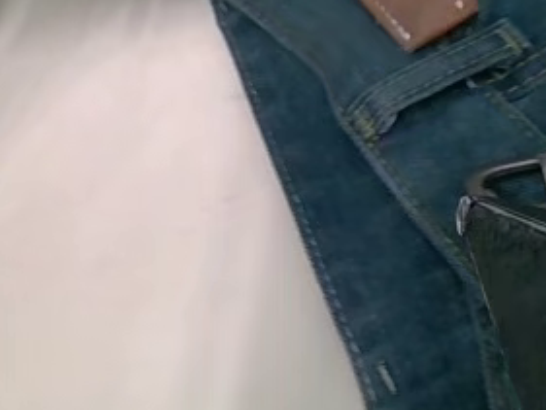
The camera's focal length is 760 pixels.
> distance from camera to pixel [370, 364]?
About 0.207 meters.
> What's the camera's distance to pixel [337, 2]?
About 0.267 meters.
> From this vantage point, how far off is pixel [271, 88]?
About 0.268 meters.
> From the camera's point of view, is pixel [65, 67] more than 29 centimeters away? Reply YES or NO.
YES.
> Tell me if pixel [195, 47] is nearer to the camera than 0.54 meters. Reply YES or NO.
YES.
